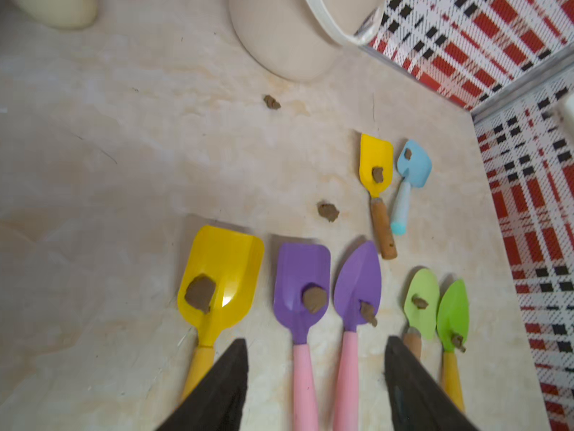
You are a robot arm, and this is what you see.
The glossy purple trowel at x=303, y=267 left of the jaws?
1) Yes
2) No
1
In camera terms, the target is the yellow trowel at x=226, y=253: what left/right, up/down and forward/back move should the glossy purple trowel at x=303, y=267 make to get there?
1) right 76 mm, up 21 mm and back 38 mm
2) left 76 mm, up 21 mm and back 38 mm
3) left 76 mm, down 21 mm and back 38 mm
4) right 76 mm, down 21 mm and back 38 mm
2
